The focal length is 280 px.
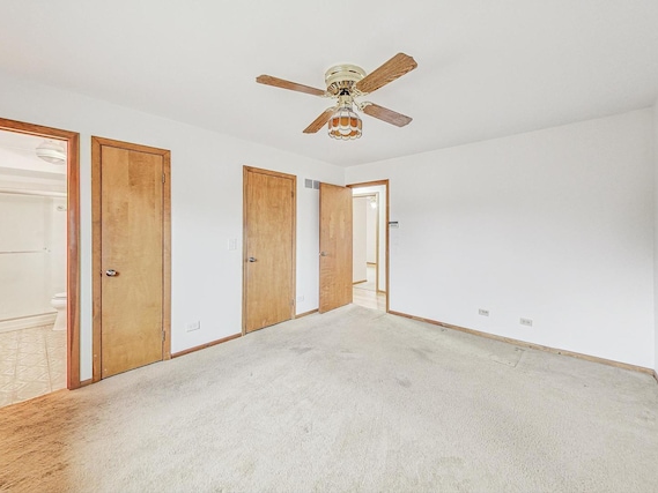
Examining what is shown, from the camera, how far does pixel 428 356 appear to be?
2.97 meters

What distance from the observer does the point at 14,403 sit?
7.34 ft

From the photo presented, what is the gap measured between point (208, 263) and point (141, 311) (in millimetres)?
793

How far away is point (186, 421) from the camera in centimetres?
198

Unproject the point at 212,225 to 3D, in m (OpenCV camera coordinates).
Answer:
(-1.37, -0.24, 3.33)

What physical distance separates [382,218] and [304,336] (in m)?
4.24

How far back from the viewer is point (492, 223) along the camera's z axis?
11.2ft

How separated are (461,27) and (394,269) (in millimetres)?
3305

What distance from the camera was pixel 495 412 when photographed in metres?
2.00

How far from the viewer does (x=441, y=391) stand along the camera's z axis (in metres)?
2.28

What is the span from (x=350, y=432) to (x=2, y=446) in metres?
2.15

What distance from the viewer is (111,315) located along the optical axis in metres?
2.66

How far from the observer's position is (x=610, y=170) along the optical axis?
8.71 ft

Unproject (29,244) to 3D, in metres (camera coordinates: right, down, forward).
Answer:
(-4.35, -0.03, 4.23)

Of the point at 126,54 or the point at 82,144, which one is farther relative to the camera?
the point at 82,144

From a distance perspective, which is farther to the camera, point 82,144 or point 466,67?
point 82,144

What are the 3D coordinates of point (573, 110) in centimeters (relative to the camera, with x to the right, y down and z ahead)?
(232, -130, 254)

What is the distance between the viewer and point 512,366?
2.70 m

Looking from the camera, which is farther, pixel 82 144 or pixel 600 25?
pixel 82 144

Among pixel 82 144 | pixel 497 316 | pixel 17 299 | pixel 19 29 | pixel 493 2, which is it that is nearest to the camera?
pixel 493 2

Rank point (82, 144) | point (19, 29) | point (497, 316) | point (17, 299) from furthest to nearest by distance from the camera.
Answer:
1. point (17, 299)
2. point (497, 316)
3. point (82, 144)
4. point (19, 29)

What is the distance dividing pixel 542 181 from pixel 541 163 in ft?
0.69

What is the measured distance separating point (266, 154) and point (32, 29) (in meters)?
2.31
